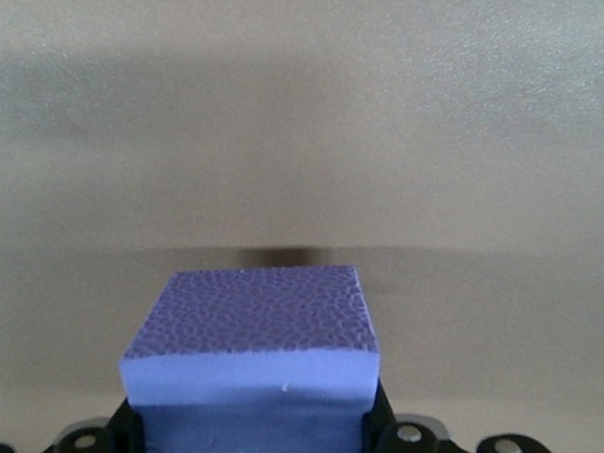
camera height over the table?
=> ~195 millimeters
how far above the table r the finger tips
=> ~48 millimeters
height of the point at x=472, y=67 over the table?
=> ~0 millimeters
